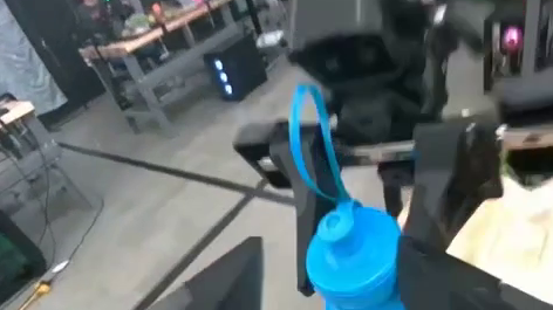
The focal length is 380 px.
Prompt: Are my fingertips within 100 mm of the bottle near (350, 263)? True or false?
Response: true

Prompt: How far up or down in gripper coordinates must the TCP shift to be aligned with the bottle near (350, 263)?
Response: down 25 mm

